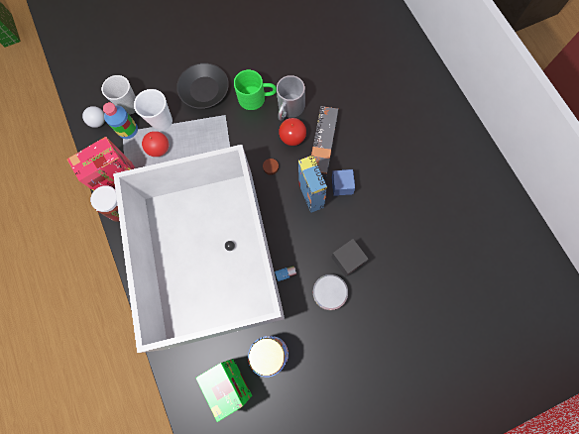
point-to-point distance the cup at (153, 106)–the spot at (515, 356) (mm)	1122
nearer the camera, the cube at (349, 258) or the plate at (202, 85)	cube
camera proximity the box at (224, 388) vs the cup at (153, 106)	box
